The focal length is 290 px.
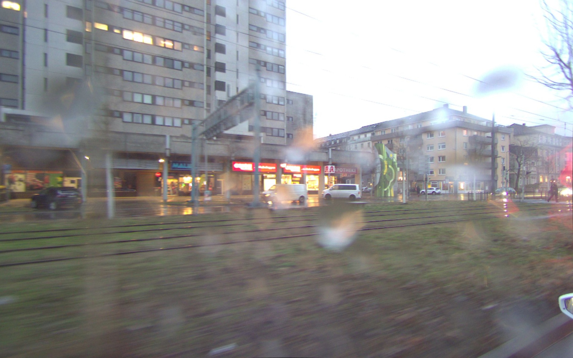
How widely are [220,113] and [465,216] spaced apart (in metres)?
16.4

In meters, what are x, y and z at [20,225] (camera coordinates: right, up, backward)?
(-8.76, -1.39, -9.59)

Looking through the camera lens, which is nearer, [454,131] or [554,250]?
[554,250]

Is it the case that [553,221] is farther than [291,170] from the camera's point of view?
No

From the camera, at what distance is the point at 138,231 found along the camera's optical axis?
27.1 feet

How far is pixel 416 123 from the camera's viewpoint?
7290 centimetres

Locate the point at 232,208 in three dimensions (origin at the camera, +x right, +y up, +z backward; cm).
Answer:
(-308, -143, -1607)

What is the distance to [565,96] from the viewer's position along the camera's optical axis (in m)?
7.31

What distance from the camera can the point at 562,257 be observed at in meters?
5.59

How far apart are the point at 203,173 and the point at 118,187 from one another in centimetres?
1080

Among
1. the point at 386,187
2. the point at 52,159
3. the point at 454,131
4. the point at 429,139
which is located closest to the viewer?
the point at 52,159

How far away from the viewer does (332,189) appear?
36.8 m

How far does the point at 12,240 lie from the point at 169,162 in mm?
32074

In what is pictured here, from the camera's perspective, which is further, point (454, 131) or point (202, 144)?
point (454, 131)

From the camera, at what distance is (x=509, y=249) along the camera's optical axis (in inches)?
250

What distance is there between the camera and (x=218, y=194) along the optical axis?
1492 inches

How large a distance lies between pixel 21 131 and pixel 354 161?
132 feet

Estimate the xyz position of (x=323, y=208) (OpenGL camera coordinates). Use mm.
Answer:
(2023, -1502, -16838)

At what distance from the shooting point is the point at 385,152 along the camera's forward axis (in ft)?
159

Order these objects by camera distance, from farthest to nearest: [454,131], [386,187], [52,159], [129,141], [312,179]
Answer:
1. [454,131]
2. [312,179]
3. [386,187]
4. [52,159]
5. [129,141]

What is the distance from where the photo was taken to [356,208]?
16.4 m

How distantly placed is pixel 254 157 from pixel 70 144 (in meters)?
21.6

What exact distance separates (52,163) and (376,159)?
42615 millimetres
